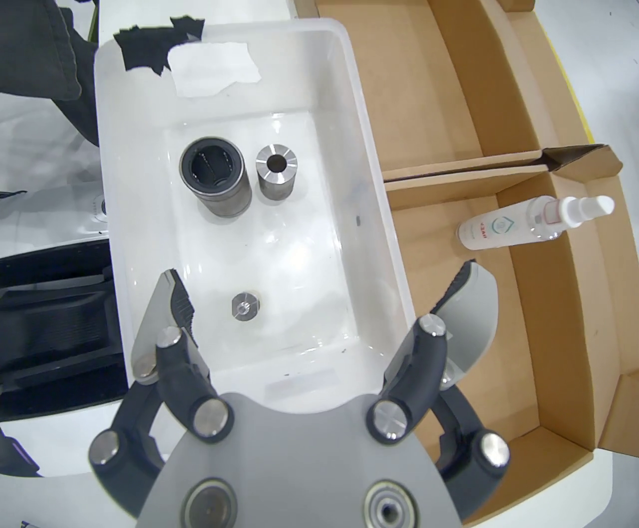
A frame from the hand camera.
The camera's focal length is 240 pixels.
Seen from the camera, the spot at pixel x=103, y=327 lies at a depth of twenty inches.
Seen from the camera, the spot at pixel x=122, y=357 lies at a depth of twenty-one inches.
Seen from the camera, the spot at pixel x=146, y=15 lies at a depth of eleven inches.
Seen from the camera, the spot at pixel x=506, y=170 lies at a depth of nine inches.
